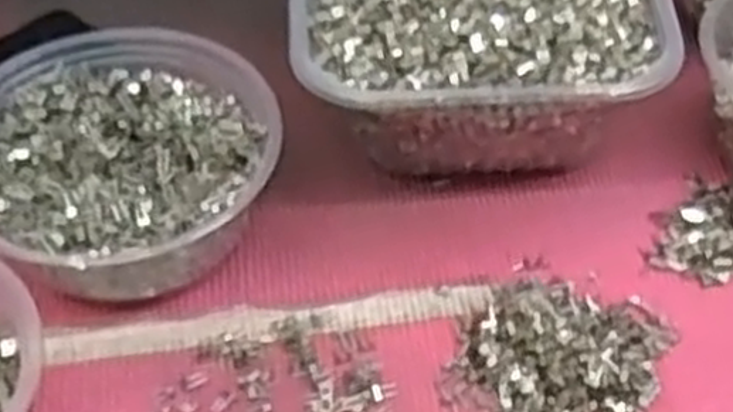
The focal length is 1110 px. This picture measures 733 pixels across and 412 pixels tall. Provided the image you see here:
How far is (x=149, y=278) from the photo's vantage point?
1.528ft

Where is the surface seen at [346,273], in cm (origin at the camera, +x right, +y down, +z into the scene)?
(-0.9, 3.1, 50.2)

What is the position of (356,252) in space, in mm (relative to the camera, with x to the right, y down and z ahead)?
(-4, 21, 510)

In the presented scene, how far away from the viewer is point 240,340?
0.477 m

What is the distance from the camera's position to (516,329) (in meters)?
0.460

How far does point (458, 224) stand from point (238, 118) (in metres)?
0.111

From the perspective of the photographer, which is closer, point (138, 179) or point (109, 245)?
point (109, 245)

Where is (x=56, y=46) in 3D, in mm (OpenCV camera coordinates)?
(-138, -71, 523)

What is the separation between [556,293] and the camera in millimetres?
482

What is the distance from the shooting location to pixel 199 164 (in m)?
0.491

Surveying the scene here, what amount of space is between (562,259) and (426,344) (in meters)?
0.079

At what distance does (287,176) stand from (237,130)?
5.2 cm

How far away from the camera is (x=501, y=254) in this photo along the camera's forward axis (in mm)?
503

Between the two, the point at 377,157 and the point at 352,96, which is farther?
the point at 377,157

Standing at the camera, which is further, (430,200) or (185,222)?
(430,200)

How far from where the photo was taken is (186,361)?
473mm

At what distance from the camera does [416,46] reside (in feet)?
1.636

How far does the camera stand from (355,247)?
51.3cm

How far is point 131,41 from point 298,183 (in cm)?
9.9

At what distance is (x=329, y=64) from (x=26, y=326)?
16.5 cm
